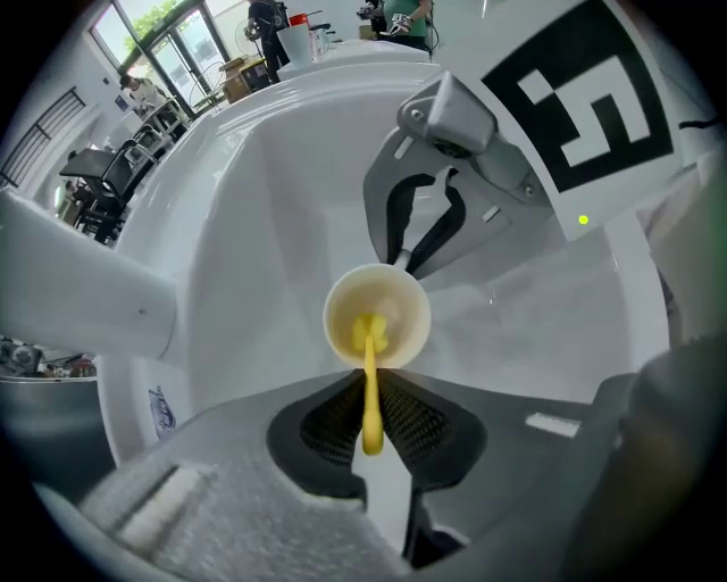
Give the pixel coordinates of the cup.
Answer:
(406, 304)

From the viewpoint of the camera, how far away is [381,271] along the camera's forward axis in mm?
141

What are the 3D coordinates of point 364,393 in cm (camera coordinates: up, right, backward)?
(-7.0, -0.2, -9.9)

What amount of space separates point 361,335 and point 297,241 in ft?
0.423

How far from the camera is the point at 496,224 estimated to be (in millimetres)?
89

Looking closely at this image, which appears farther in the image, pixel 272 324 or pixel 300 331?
pixel 300 331

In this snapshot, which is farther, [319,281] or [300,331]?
[319,281]

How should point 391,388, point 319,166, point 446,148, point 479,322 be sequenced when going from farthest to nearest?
point 479,322 > point 319,166 > point 391,388 > point 446,148

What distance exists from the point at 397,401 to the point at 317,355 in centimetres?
13.1

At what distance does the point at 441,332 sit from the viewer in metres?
0.207

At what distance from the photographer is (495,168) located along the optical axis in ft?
0.207

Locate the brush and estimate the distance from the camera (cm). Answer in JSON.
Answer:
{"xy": [370, 392], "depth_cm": 9.9}

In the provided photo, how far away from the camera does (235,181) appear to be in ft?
0.355

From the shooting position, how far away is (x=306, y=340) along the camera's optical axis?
0.182 metres

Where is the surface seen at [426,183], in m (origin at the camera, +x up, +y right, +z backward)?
(0.064, 0.037, -0.096)

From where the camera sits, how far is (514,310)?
0.193 metres

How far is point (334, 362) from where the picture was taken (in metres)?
0.197

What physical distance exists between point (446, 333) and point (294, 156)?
282mm

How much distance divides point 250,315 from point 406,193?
152mm
